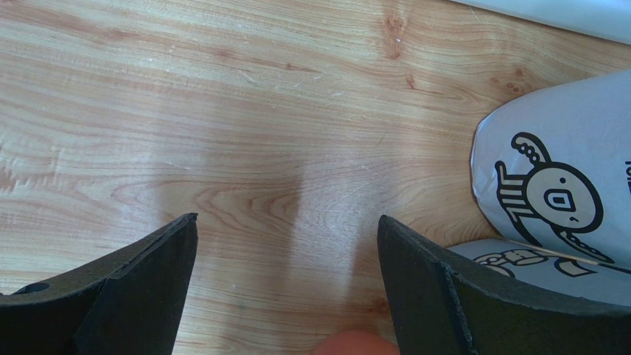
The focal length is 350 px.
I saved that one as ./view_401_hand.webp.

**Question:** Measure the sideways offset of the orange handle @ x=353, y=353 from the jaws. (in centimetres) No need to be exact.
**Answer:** Lining my fingers up with the orange handle @ x=353, y=353 takes a sideways move of 4 cm right.

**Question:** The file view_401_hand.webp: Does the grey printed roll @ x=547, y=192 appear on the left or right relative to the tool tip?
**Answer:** The grey printed roll @ x=547, y=192 lies to the gripper's right.

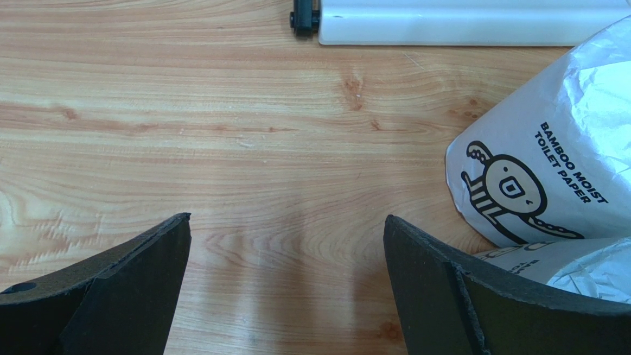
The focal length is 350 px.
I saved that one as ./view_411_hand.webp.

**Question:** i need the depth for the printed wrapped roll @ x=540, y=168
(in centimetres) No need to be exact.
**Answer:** Judging by eye, the printed wrapped roll @ x=540, y=168 is 16 cm from the camera.

